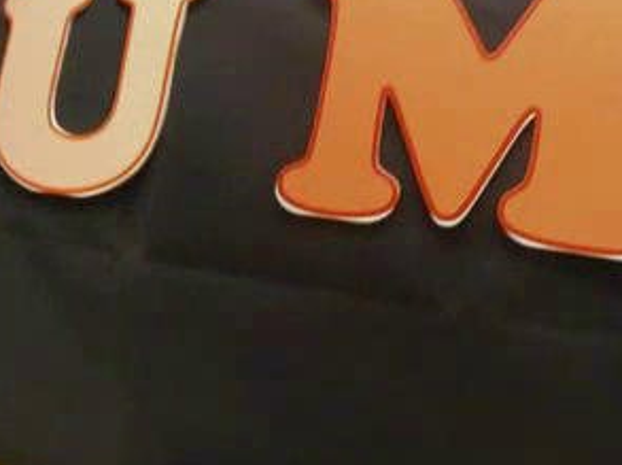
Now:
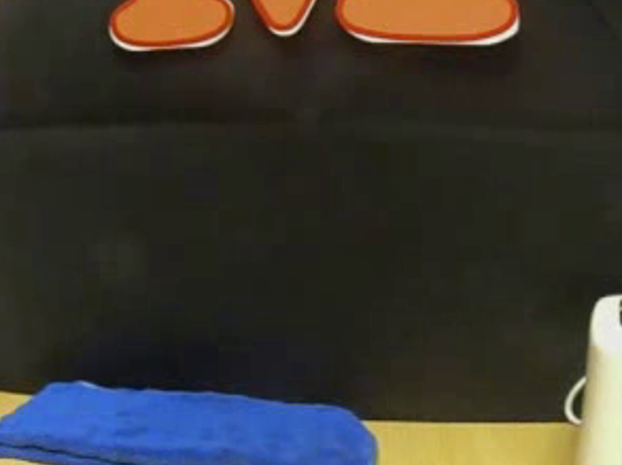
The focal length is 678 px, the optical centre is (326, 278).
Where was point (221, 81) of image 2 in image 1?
[376, 257]
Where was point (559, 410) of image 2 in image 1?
out of view
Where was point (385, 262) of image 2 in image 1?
[499, 443]
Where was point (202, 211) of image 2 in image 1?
[335, 372]
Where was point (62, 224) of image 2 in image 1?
[193, 358]
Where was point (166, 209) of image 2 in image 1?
[300, 364]
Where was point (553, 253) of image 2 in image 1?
out of view
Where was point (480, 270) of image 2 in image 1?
[585, 461]
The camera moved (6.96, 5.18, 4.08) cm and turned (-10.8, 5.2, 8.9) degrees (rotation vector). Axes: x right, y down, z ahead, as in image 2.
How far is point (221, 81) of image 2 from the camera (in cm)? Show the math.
Same point in image 1: (376, 257)
Lens distortion: too large to triangulate
Depth by eye: about 57.8 cm
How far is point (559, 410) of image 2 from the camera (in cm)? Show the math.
Same point in image 1: out of view, so can't triangulate
Depth by eye: about 61.6 cm
